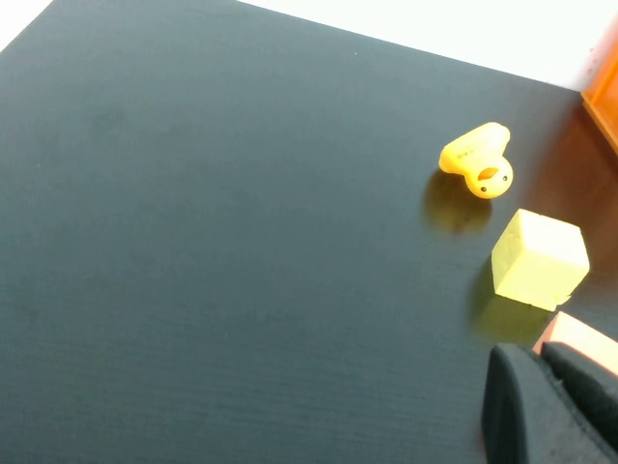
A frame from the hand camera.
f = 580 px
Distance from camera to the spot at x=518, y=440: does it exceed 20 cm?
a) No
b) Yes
a)
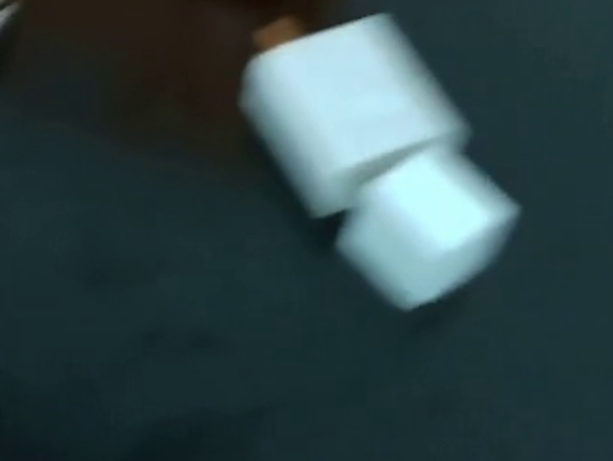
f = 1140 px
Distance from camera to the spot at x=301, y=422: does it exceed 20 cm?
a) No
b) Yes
b)
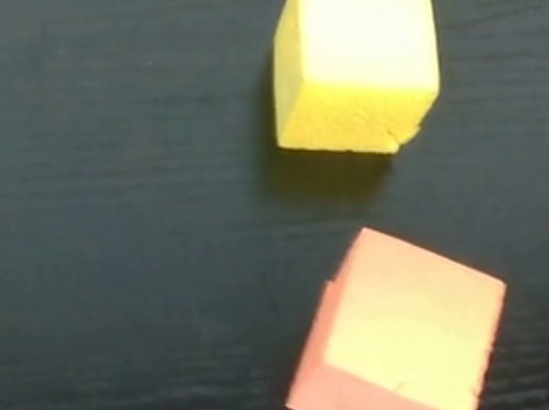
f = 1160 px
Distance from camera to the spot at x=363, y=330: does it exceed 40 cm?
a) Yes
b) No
b)
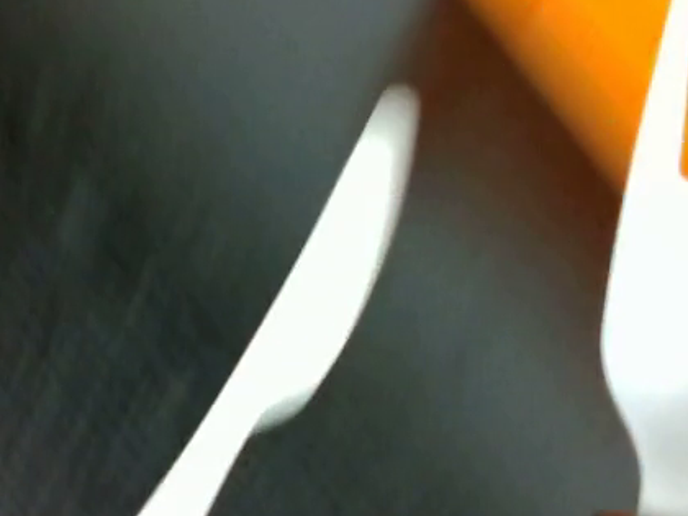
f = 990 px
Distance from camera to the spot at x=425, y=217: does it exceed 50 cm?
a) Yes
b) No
b)
